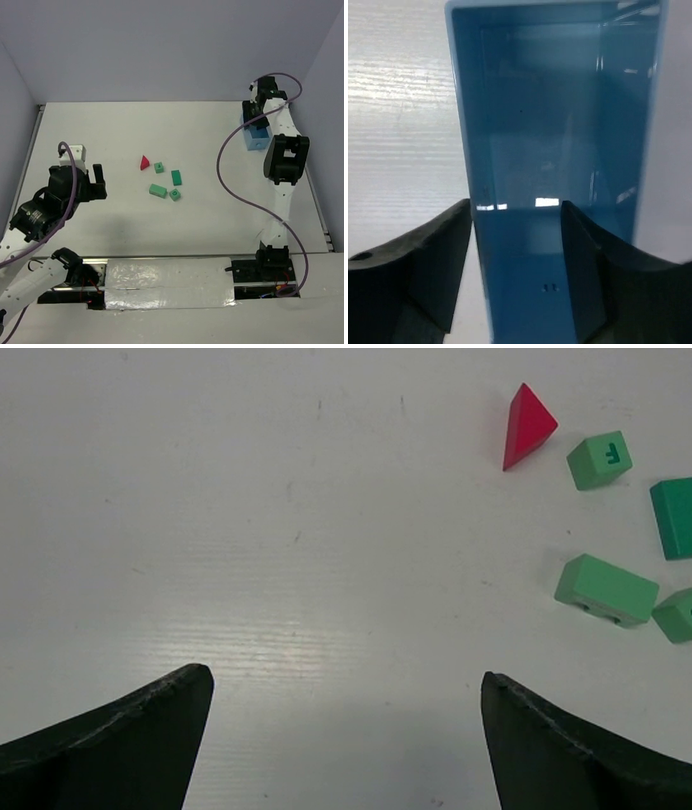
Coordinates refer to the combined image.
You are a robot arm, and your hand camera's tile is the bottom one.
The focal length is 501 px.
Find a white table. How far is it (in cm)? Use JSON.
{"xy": [276, 504], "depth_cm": 36.5}
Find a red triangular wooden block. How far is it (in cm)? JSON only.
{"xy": [527, 425], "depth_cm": 35.7}
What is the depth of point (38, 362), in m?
0.368
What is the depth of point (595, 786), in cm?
7.6
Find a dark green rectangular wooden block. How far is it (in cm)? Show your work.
Pixel: (681, 519)
Edge pixels: (671, 479), (690, 557)
Span in pixels = √((690 - 671)² + (557 - 479)²) = 80 px
Actual span ≈ 6.1 cm
Distance = focal length · actual span / span in pixels = 501 · 6.1 / 80 = 38.2 cm
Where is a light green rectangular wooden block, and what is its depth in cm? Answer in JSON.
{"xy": [604, 589], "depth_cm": 34.2}
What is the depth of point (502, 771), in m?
0.125
